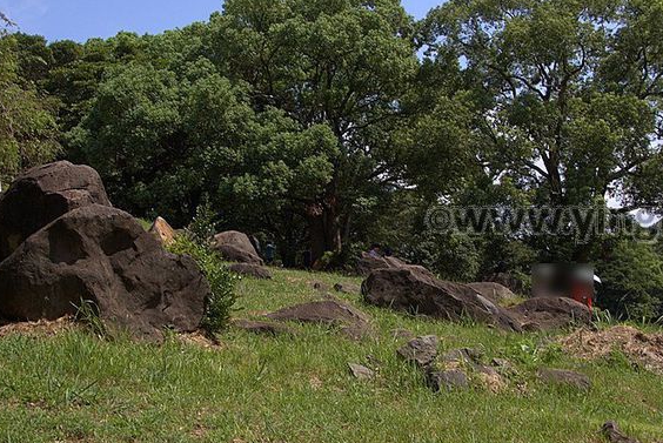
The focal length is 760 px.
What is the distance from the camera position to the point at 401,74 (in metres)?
24.2

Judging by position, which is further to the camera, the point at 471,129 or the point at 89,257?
the point at 471,129

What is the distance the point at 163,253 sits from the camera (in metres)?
8.09

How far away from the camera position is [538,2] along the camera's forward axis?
80.3 ft

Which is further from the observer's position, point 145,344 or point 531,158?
point 531,158

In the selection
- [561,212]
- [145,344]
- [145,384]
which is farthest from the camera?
[561,212]

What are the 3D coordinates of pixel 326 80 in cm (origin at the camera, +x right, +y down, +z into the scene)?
(-18, -466, 2503)

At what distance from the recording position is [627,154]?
72.6 feet

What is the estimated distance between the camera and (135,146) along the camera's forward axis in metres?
23.6

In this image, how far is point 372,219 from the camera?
1075 inches

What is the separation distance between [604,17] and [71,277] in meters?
21.5

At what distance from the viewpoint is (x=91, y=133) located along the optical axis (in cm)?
2536

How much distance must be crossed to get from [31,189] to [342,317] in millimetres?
4403

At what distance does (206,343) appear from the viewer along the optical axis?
7.82 metres

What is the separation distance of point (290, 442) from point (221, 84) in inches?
738

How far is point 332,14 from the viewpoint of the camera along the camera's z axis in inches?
978

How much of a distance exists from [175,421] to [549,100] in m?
21.1

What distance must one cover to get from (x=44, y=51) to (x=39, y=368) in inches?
1426

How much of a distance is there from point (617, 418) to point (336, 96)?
18612mm

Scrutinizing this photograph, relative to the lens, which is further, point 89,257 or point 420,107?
point 420,107

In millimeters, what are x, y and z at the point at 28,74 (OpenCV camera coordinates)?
(-15052, -7313, 37525)

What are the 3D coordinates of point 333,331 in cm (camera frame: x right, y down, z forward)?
(2, 132, 911)

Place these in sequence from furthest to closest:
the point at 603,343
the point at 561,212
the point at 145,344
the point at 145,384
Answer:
1. the point at 561,212
2. the point at 603,343
3. the point at 145,344
4. the point at 145,384
